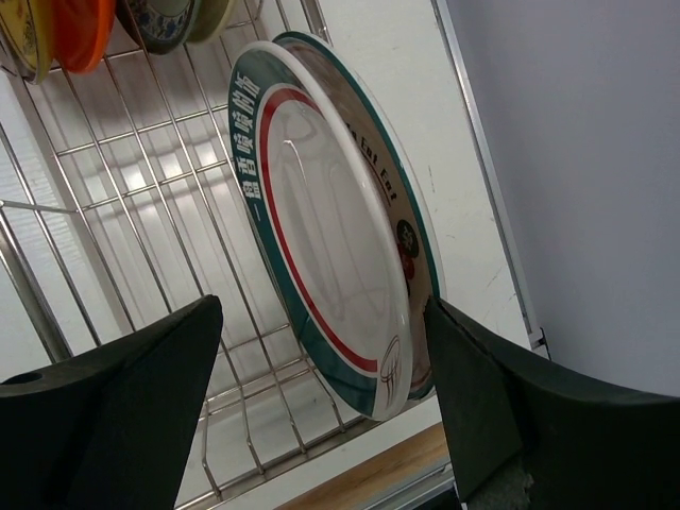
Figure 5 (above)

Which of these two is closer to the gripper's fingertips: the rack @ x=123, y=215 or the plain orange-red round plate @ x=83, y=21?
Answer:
plain orange-red round plate
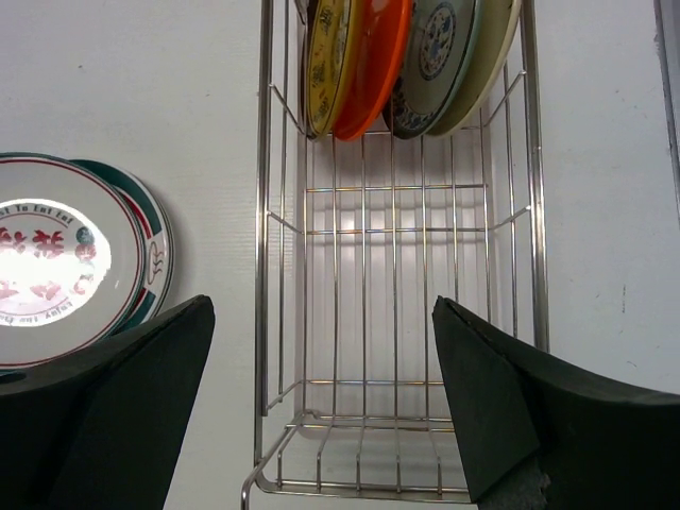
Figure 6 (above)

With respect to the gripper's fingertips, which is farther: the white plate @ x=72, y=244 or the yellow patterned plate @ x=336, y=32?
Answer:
white plate
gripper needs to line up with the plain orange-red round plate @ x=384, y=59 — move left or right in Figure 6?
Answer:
right
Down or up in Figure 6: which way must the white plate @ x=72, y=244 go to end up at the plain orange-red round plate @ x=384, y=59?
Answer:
up
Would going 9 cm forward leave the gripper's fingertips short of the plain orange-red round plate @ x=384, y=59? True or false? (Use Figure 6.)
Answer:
True
